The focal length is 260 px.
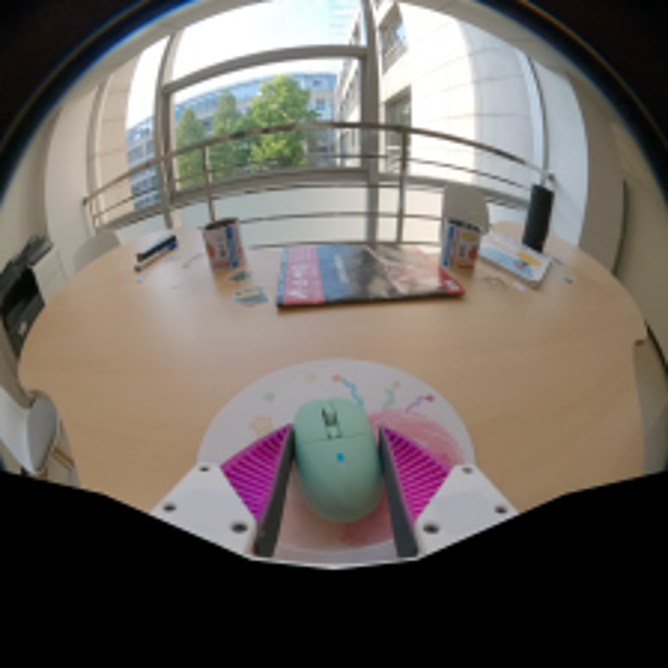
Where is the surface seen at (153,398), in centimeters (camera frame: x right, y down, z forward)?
(-19.6, 7.1, 22.6)

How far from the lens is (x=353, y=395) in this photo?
0.762 feet

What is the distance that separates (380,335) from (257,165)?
66.02 inches

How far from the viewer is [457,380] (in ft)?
0.80

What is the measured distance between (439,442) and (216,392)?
21.3cm

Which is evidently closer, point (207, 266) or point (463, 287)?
point (463, 287)

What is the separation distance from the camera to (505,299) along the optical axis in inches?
14.27

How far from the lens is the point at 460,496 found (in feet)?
0.25

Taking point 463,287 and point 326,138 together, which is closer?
point 463,287

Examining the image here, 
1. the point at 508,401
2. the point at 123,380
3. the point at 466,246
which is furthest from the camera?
the point at 466,246

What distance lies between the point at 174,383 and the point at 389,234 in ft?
5.81

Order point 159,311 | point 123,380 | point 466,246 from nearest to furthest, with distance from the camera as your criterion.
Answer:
point 123,380
point 159,311
point 466,246

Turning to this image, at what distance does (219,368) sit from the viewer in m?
0.26

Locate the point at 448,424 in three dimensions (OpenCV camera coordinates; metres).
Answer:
(0.100, 0.080, 0.202)

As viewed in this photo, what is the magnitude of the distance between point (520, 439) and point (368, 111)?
72.16 inches

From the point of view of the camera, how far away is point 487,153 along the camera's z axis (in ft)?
4.46

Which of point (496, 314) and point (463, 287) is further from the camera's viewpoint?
point (463, 287)

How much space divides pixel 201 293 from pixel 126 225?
2.09 metres

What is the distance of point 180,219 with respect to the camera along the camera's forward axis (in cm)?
161.6

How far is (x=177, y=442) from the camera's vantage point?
19.1cm

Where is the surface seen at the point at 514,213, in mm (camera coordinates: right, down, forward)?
(1586, -1057, 1696)

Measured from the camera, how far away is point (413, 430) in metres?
0.20

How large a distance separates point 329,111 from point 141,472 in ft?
6.14
